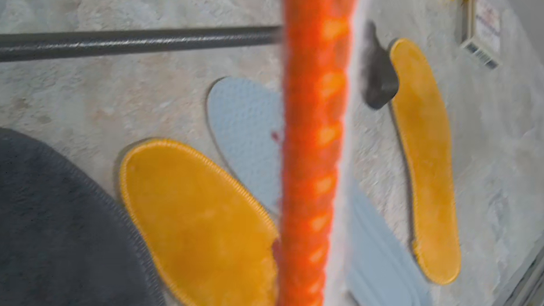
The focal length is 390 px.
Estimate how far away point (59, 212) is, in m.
0.208
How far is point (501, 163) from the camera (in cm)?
45.8
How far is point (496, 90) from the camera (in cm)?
49.6
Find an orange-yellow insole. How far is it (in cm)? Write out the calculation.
Location: (421, 117)
Edges: (409, 40), (445, 283)
Size in the image = sqrt((445 - 409)**2 + (283 - 40)**2) = 246 px
Actual size ~ 23.9 cm
Depth = focal length * actual size / size in the image = 390 * 23.9 / 246 = 37.9 cm
